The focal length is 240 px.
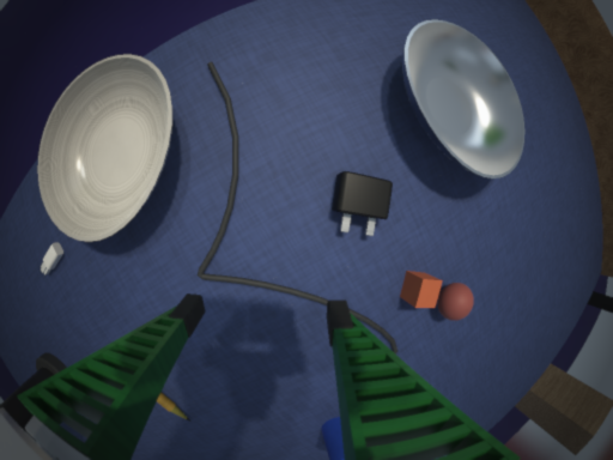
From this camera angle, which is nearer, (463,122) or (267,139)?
(267,139)

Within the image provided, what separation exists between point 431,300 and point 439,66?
0.810 ft

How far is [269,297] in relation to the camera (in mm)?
202

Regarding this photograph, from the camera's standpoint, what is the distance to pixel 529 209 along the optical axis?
0.797ft

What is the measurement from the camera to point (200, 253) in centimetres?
19.0

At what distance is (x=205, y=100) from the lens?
0.18 metres

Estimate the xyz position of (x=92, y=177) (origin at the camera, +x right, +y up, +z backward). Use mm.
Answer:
(-203, 49, -162)

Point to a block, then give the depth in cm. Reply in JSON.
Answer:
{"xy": [420, 289], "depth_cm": 18.9}

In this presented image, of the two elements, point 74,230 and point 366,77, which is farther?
point 366,77

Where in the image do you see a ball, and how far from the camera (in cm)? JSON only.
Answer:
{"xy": [455, 301], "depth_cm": 19.4}

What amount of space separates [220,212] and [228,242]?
0.03m

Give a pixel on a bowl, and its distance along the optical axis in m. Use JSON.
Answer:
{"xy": [104, 146], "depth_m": 0.162}

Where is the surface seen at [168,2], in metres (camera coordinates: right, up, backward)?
(-0.728, 1.194, -0.715)

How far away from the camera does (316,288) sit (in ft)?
0.68

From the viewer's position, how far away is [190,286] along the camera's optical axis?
0.628ft

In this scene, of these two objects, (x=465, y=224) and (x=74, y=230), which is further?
(x=465, y=224)

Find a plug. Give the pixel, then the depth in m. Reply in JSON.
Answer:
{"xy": [362, 199], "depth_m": 0.181}

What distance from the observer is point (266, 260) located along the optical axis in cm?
19.8

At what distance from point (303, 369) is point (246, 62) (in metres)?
0.30

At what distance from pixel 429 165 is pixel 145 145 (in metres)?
0.26

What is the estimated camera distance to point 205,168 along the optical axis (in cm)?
18.4

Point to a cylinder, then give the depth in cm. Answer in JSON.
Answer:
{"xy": [333, 439], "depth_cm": 19.7}
